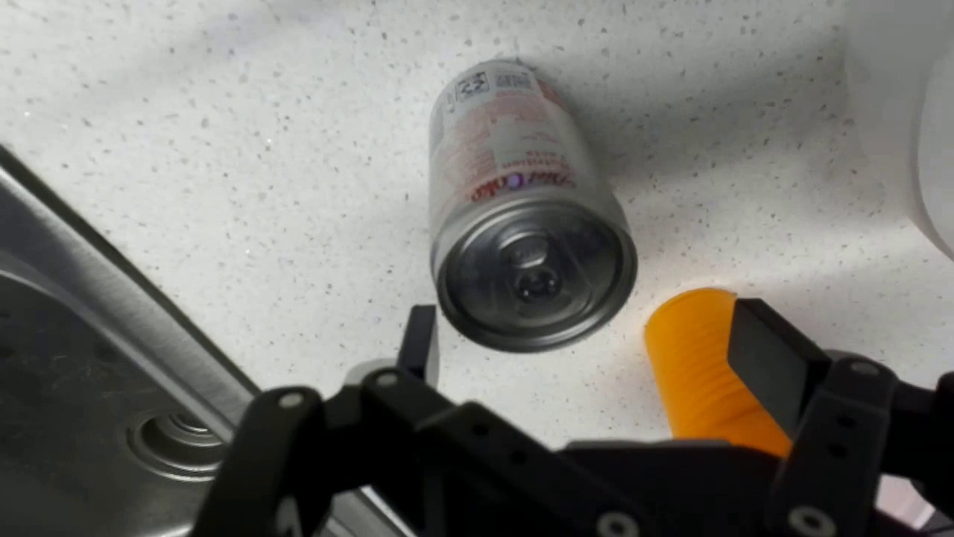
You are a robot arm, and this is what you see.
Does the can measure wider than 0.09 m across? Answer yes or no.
no
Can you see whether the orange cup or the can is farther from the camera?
I'd go with the orange cup.
